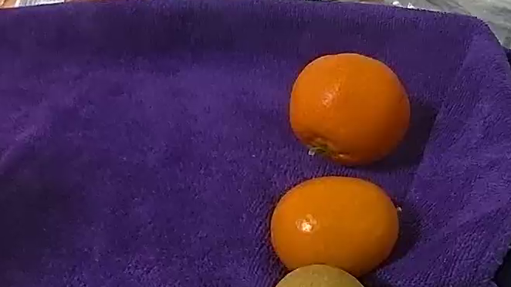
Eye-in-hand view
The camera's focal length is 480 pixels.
Operator: If a printed copy of the photo were rotated by 180 degrees twice, where would the purple towel at x=127, y=148 be, right or left?
Robot: left
Operator: If only the left half of the picture were kept, would the larger orange at x=346, y=102 be cropped out?
Robot: yes
Operator: Does the right side of the frame lie nearer to the purple towel at x=127, y=148 than the left side does?
Robot: no
